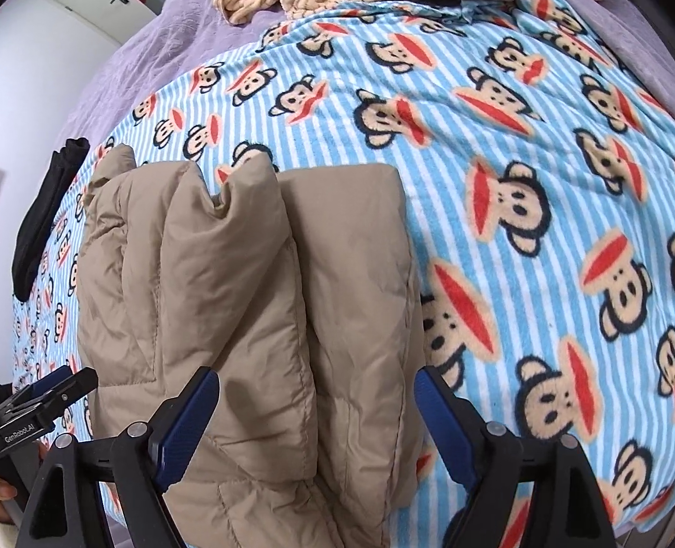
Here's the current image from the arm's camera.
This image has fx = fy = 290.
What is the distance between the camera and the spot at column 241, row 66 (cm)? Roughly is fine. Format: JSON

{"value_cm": 33}

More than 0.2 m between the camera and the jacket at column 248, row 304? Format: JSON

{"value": false}

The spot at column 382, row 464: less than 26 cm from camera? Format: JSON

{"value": true}

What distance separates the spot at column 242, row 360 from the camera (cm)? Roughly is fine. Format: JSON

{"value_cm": 12}

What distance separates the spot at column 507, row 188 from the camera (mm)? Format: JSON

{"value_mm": 183}

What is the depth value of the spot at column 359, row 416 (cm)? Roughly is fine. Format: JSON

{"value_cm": 12}

